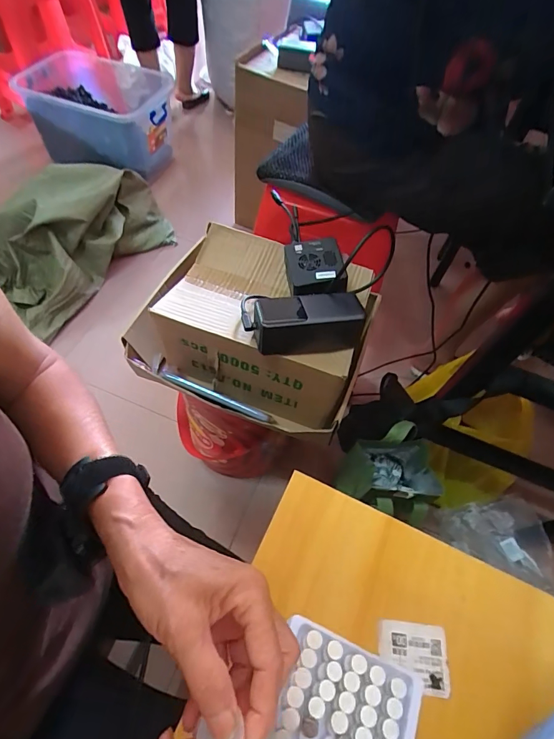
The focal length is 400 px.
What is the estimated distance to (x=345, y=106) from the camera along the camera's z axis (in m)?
0.56

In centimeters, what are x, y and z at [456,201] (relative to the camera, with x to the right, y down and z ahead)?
(30.1, -28.1, 66.8)

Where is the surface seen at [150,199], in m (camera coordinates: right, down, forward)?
(-0.384, -0.516, 1.209)

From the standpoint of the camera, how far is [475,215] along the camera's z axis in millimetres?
682

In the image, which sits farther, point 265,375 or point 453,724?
point 265,375

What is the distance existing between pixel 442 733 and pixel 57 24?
2.01 metres

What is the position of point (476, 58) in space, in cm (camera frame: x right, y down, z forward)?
(25.0, -38.9, 49.9)

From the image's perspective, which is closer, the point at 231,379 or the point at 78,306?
the point at 231,379

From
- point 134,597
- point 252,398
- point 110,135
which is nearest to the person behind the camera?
point 134,597

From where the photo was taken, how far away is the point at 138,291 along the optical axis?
1.12 m

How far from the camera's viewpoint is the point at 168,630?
203 mm

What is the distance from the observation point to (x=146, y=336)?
57.3 cm

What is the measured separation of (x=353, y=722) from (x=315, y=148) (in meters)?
0.77

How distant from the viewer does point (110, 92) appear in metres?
1.23

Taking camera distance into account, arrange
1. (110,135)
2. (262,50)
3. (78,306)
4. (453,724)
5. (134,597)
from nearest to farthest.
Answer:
(134,597)
(453,724)
(262,50)
(78,306)
(110,135)

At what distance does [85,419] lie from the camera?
0.31m

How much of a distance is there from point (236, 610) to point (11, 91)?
159.3 cm

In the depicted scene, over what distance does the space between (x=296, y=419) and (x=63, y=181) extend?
38.18 inches

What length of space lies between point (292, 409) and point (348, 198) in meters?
0.41

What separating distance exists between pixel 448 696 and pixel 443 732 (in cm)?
2.4

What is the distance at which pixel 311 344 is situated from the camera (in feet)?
1.59

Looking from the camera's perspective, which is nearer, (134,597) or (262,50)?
(134,597)

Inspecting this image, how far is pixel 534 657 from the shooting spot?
352 mm
